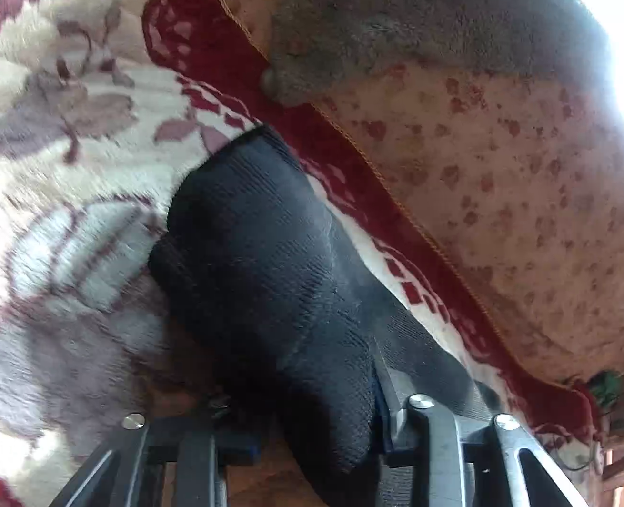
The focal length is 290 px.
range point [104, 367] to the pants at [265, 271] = 80 mm
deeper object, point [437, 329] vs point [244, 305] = point [437, 329]
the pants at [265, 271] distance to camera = 83 mm
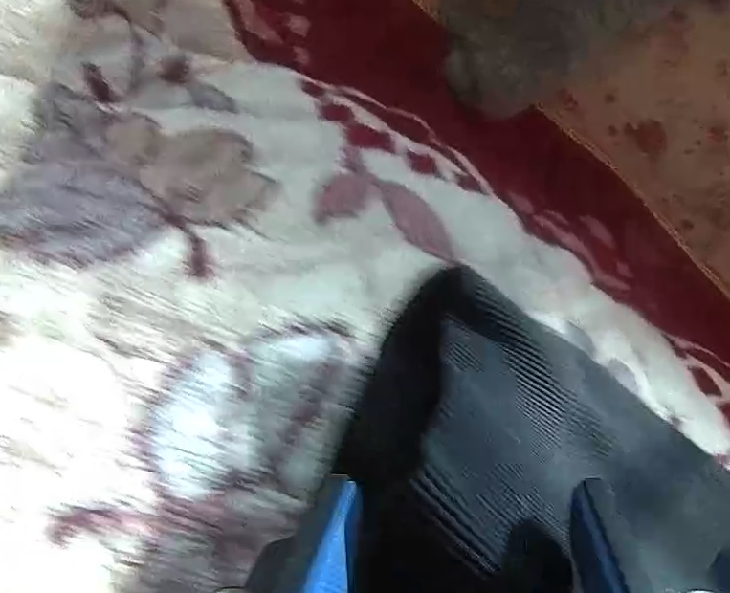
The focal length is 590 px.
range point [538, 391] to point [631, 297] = 187 mm
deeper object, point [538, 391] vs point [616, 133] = point [616, 133]
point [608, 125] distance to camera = 383 mm
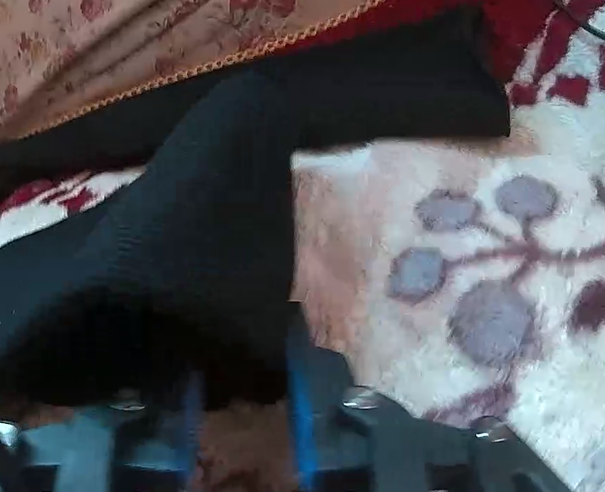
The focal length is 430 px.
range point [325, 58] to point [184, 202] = 182 mm
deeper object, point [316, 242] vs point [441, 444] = point [316, 242]
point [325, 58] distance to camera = 236 mm
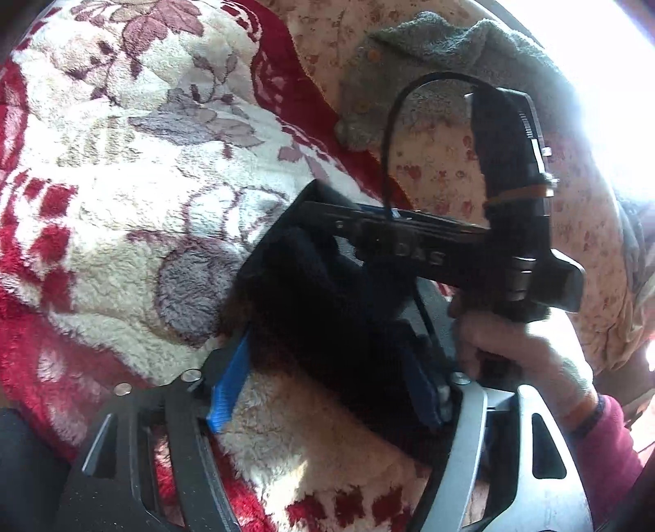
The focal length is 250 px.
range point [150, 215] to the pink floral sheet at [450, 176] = 441 mm
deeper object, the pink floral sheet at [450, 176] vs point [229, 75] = the pink floral sheet at [450, 176]
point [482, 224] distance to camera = 396 mm
